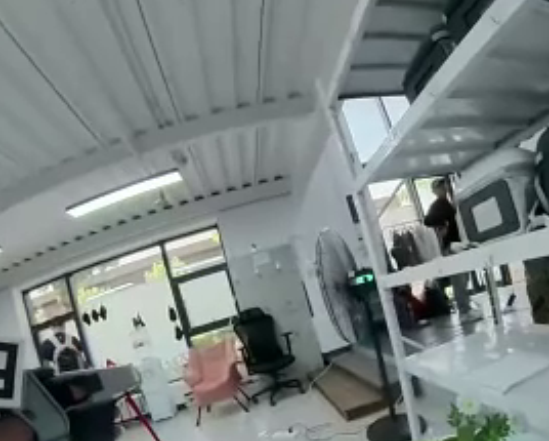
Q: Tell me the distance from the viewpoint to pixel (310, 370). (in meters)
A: 3.674 meters
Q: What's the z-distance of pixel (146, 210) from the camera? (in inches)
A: 174.4 inches
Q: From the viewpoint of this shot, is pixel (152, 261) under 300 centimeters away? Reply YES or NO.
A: NO
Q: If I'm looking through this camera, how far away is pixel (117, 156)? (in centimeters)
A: 281.3 centimeters
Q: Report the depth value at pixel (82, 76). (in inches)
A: 81.1 inches
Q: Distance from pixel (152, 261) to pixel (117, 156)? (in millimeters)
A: 1953 millimeters
